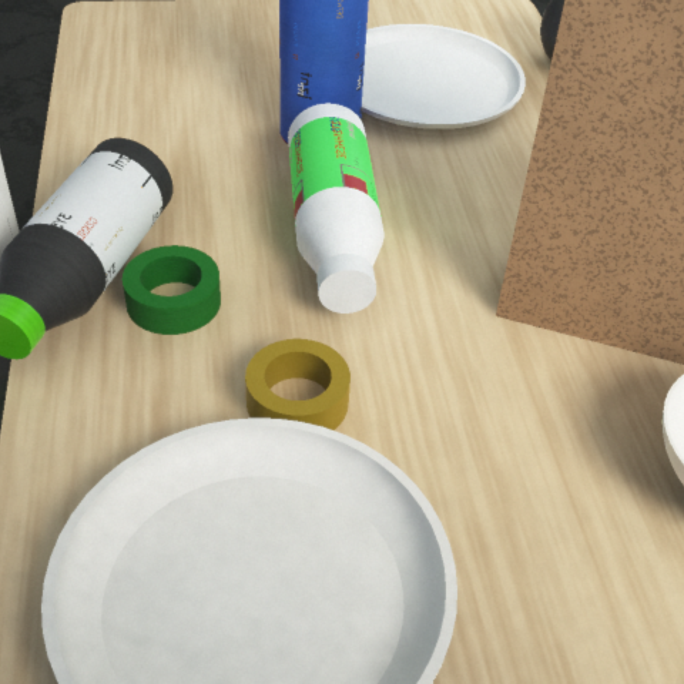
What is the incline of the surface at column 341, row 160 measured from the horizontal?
7°
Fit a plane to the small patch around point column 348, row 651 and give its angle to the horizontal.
0°
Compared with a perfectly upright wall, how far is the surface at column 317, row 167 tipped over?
63°
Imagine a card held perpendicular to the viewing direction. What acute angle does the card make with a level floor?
45°
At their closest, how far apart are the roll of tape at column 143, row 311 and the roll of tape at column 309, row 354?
4.7 cm
